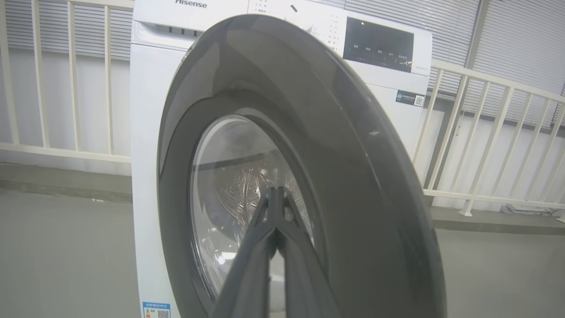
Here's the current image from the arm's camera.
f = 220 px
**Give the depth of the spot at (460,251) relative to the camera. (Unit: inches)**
roughly 44 in

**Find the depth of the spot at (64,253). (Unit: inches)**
roughly 31 in

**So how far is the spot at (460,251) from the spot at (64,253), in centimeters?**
roughly 179 cm

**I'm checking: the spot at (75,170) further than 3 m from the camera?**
nope

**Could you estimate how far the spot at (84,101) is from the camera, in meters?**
roughly 1.09 m

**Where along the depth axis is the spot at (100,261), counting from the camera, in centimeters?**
roughly 77 cm

